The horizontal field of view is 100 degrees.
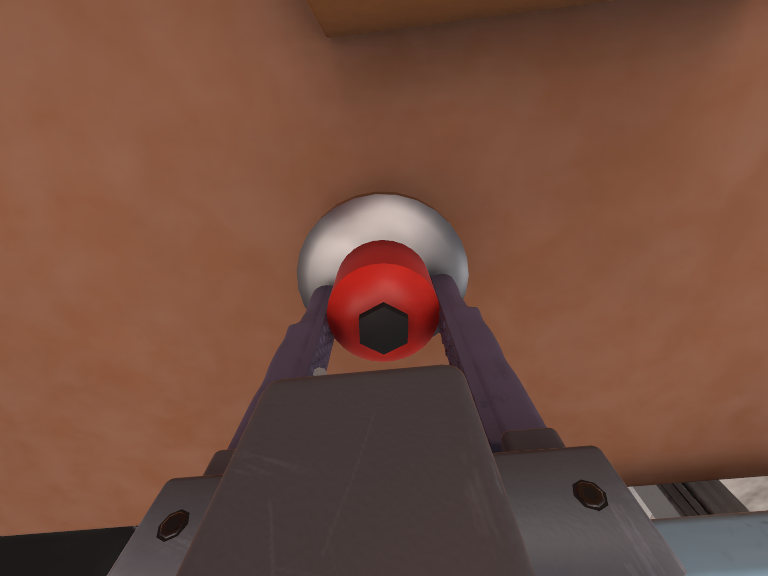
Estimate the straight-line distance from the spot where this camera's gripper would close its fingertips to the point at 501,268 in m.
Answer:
0.10

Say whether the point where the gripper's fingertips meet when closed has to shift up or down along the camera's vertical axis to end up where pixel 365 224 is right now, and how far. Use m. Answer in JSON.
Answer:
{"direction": "up", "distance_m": 0.033}

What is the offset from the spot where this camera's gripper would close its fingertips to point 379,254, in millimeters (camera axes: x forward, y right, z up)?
(-31, -2, 18)

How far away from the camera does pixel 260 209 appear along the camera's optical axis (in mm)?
208

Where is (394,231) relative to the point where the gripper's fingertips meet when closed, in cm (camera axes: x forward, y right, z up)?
(-1.4, 0.5, 3.0)

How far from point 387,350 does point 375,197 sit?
0.07m

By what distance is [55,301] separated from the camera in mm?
234

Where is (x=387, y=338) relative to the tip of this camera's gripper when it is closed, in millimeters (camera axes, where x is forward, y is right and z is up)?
(-43, 1, -16)

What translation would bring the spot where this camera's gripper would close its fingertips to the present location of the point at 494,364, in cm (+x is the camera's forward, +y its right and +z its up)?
(-7.2, 3.3, -1.9)

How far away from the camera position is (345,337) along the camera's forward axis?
13.5 cm

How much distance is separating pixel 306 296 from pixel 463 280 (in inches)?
3.26

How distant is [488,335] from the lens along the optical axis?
0.360ft

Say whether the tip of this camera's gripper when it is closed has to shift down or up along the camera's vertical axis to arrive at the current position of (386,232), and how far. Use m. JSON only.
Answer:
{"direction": "up", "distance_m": 0.030}

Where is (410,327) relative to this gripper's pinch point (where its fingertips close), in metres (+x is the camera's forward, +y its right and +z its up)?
(-0.038, 0.011, -0.013)

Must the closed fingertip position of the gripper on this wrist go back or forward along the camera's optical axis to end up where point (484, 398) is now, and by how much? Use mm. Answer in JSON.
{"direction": "back", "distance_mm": 83}

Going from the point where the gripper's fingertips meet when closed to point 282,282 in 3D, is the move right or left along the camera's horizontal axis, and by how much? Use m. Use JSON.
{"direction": "left", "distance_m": 0.072}

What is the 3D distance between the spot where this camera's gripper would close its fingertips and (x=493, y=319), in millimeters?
114

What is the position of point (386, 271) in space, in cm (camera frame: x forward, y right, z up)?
(12.6, 0.1, 0.6)

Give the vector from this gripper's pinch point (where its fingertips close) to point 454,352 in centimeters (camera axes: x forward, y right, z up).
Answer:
(-5.9, 2.4, -1.9)

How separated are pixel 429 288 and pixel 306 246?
6.7 cm
